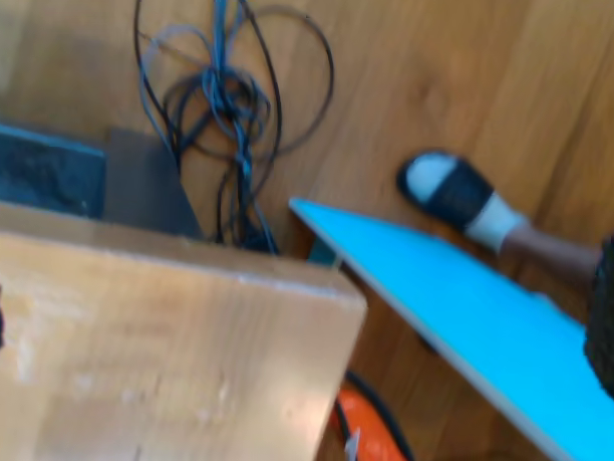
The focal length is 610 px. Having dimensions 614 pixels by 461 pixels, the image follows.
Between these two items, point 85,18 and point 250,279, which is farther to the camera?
point 85,18

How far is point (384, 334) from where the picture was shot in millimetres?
657

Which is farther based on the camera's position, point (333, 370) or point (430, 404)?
point (430, 404)

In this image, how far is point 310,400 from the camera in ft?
0.980

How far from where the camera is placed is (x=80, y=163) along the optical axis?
453 mm

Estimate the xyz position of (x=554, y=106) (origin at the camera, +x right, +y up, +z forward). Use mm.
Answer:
(261, 130, 647)

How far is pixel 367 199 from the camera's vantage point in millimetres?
606

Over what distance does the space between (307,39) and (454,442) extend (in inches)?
19.07

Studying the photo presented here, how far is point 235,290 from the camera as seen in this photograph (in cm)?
27.3

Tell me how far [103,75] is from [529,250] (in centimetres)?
43.0

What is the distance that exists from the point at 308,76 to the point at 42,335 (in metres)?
0.368

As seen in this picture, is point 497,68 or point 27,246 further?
point 497,68

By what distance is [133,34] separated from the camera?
0.499 meters

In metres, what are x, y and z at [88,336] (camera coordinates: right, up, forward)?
(-0.091, -0.044, 0.259)

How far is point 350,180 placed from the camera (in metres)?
0.595

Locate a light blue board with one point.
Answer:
(467, 317)

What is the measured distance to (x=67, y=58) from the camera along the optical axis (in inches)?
19.24

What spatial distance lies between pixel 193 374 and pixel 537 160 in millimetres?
503
